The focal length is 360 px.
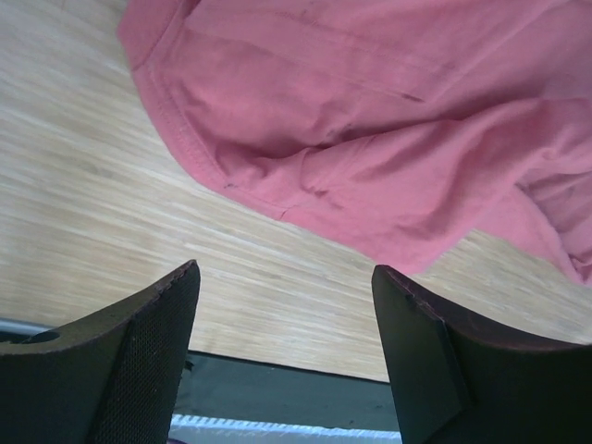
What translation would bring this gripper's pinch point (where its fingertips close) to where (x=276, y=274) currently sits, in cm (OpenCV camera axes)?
(-1.4, 2.4, 15.9)

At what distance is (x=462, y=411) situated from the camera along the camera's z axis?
0.073 m

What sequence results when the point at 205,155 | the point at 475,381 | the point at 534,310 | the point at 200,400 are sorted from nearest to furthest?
1. the point at 475,381
2. the point at 205,155
3. the point at 200,400
4. the point at 534,310

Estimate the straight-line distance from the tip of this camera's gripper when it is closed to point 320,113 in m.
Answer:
0.121

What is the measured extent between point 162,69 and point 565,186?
0.337 m

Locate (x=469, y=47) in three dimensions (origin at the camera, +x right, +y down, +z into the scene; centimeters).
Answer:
(10.1, -10.4, 21.1)

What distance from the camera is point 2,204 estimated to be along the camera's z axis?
0.220 metres

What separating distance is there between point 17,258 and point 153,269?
0.288 ft

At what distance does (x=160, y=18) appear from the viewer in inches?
7.06

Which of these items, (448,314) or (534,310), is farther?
(534,310)

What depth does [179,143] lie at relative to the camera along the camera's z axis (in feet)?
0.674

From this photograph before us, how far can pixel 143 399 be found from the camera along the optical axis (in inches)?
3.51

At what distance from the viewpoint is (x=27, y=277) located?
0.839 feet

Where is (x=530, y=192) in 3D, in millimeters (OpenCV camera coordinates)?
(205, -27, 316)

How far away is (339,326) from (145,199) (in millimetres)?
233

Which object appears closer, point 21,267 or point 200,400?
point 21,267

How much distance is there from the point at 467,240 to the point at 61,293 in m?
0.345

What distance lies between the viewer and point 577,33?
0.760 feet

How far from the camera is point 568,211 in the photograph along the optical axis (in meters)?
0.344

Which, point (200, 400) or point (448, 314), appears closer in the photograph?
point (448, 314)

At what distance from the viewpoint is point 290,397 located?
17.07 inches

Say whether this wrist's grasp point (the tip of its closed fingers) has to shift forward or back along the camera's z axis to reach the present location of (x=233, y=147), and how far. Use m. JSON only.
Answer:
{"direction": "forward", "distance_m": 0.073}

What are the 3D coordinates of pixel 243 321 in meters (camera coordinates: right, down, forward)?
(-0.049, 0.090, 0.336)

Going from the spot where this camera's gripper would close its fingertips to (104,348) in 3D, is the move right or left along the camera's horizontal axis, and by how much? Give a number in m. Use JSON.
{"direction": "left", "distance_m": 0.034}

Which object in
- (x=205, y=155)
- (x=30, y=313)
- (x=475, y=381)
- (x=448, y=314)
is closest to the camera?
(x=475, y=381)

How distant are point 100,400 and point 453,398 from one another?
0.071m

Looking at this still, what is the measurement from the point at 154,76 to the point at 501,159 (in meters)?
0.221
